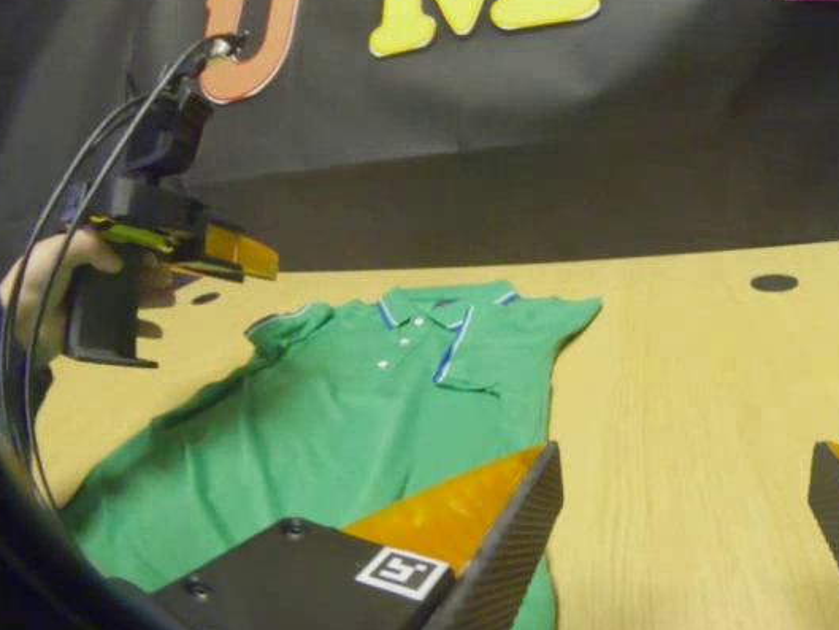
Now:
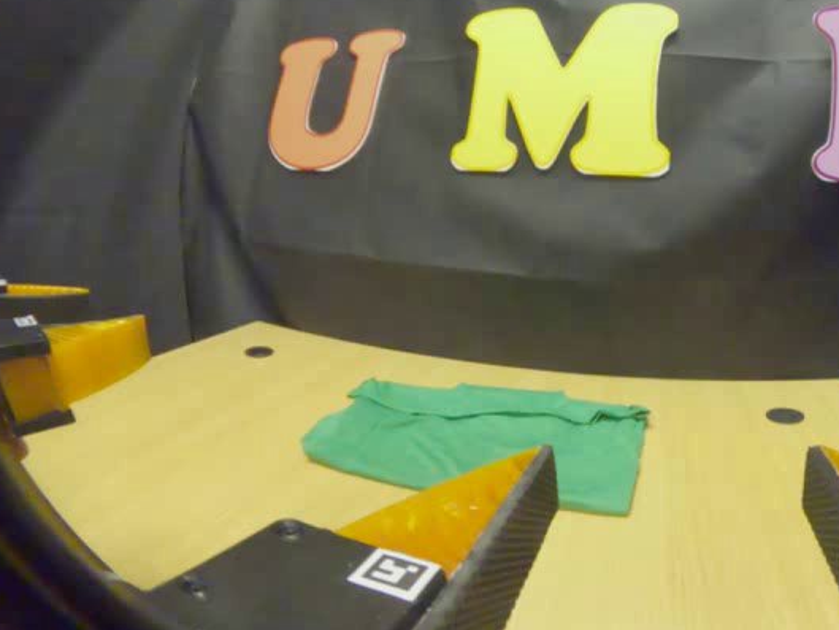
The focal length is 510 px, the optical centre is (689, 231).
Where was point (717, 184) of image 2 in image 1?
[657, 14]
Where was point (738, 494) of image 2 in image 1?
[715, 374]
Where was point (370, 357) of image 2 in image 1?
[312, 282]
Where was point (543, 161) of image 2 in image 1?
[462, 25]
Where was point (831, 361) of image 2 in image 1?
[827, 216]
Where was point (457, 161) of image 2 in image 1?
[376, 47]
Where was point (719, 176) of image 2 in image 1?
[658, 6]
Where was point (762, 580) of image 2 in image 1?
[750, 494]
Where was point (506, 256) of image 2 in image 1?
[434, 137]
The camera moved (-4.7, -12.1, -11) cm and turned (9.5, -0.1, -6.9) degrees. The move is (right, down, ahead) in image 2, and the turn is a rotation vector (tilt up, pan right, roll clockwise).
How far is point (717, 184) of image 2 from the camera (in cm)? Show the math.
In image 1: (657, 14)
Lens distortion: too large to triangulate
Depth by eye ≈ 71.9 cm
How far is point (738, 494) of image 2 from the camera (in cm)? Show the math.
In image 1: (715, 374)
Lens distortion: too large to triangulate
Depth by eye ≈ 45.7 cm
